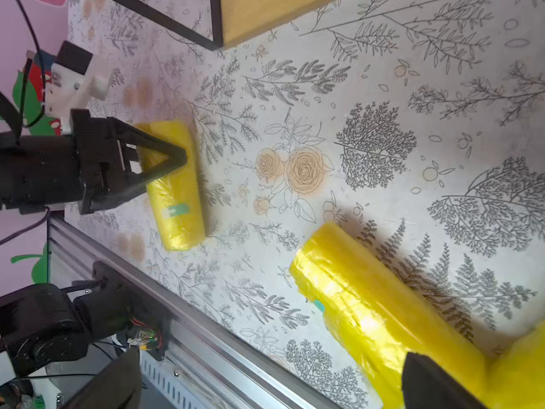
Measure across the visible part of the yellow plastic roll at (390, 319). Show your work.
True span ≈ 5.9 cm
Edges: (354, 359), (415, 294)
Apparent span = √((415 - 354)² + (359 - 294)²) = 89 px
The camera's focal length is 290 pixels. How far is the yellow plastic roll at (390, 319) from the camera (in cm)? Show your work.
Distance from the camera = focal length × true span / apparent span = 290 × 5.9 / 89 = 19.2 cm
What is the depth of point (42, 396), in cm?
71.3
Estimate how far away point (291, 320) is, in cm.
27.9
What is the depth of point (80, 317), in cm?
37.0
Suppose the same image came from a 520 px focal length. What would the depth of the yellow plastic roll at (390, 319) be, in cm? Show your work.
Distance from the camera = focal length × true span / apparent span = 520 × 5.9 / 89 = 34.5 cm
